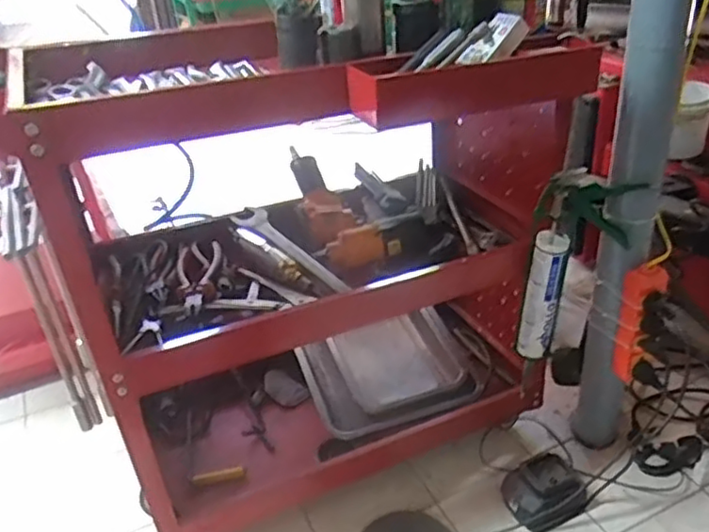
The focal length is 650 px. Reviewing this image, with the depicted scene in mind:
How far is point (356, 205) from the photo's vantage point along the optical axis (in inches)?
44.32

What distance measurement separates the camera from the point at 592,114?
1.373 m

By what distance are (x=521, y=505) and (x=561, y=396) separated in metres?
0.277

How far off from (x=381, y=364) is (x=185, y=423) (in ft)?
1.172

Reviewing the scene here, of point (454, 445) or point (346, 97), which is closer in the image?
point (346, 97)

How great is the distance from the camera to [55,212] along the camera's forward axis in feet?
2.209

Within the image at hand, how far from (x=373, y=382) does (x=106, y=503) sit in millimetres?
473

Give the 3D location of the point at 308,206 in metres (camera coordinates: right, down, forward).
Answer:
(-0.074, -0.096, 1.082)

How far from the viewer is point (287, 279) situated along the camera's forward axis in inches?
38.25

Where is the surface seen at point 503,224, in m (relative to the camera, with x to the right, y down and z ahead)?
(0.253, -0.070, 1.086)

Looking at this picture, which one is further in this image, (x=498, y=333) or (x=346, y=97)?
(x=498, y=333)

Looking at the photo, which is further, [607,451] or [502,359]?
[502,359]

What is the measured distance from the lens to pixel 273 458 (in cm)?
105.3

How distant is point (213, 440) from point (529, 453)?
0.548 m

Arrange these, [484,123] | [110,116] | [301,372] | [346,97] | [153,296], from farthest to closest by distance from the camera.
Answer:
[301,372]
[484,123]
[153,296]
[346,97]
[110,116]

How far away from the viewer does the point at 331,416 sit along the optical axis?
3.643 feet

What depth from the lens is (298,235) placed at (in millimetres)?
1057

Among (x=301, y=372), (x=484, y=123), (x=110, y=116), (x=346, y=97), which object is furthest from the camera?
(x=301, y=372)

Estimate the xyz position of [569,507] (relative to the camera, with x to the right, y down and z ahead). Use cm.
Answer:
(33.3, 37.5, 96.4)

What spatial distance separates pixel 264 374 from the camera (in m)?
1.248

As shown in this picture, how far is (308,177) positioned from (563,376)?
22.72 inches

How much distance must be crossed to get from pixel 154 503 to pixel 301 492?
0.895ft

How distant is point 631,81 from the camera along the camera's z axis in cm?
81.6
